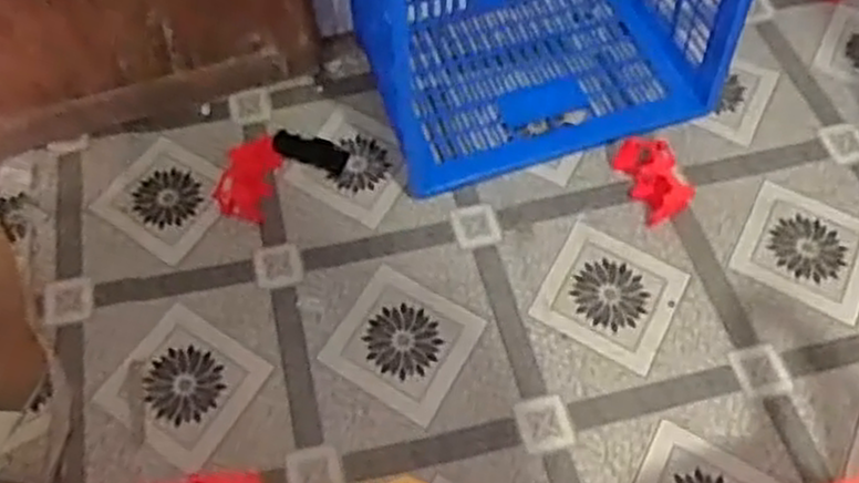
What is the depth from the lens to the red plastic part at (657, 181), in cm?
159.9
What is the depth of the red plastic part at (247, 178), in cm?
162.0
